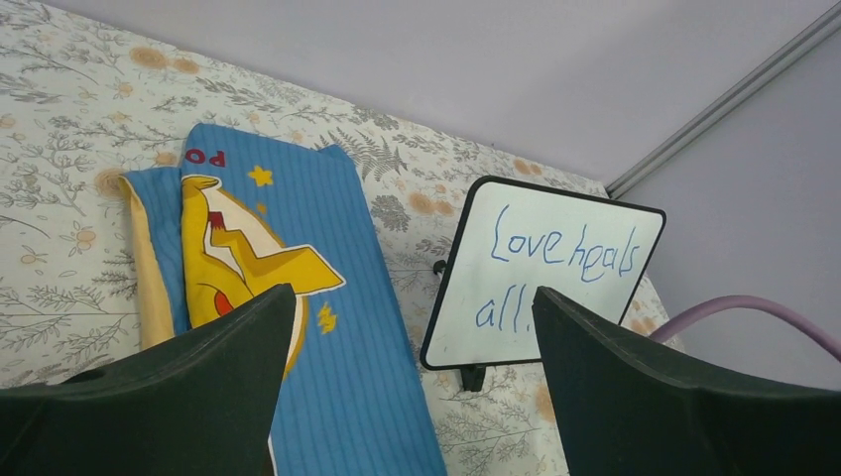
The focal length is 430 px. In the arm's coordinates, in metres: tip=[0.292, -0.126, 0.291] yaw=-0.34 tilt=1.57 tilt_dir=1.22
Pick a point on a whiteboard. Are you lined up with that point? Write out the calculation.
Whiteboard: pixel (555, 238)
Spot straight below the gripper: (255, 462)
Gap right in the picture ≈ 0.228 m
Gap up in the picture ≈ 0.210 m
Picture right, in the arm's axes = (cos(yaw), sin(yaw)) = (cos(-0.34), sin(-0.34)) = (0.943, -0.333)
Picture up, in the arm's axes = (-sin(yaw), cos(yaw)) = (0.333, 0.943)
Move = gap right × picture right + gap up × picture up = 0.228 × (0.943, -0.333) + 0.210 × (0.333, 0.943) = (0.285, 0.122) m
Target = tip + move = (0.292, -0.126) + (0.285, 0.122) = (0.577, -0.004) m
Length of the move = √(0.285² + 0.122²) = 0.310 m
Lined up (within 0.02 m)? 0.310 ≥ 0.02, so no
